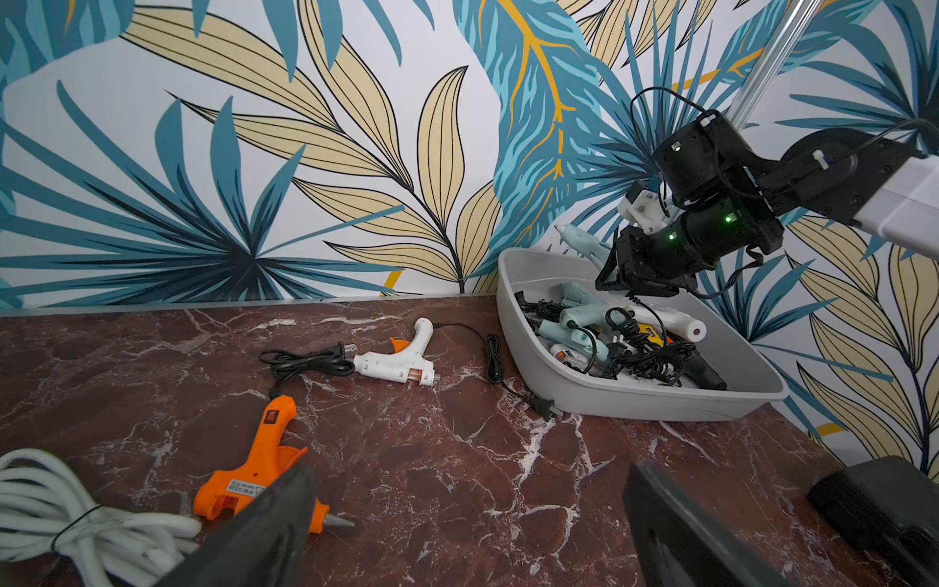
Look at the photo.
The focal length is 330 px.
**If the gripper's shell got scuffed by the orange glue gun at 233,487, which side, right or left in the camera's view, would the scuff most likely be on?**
left

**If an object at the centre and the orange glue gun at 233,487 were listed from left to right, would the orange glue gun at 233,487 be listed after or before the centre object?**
before

